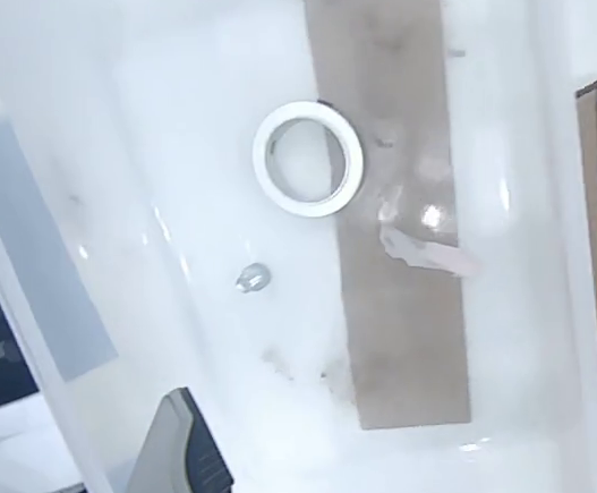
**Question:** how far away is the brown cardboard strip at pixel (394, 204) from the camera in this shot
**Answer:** The camera is separated from the brown cardboard strip at pixel (394, 204) by 26.7 cm.

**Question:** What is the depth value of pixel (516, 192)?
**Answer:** The distance between the lens and pixel (516, 192) is 25.2 cm.

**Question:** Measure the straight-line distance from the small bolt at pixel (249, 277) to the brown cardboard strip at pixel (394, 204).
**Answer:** The real-world distance between the small bolt at pixel (249, 277) and the brown cardboard strip at pixel (394, 204) is approximately 8.1 cm.

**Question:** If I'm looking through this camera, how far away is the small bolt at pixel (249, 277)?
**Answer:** Looking through the camera, the small bolt at pixel (249, 277) is about 28.8 cm away.

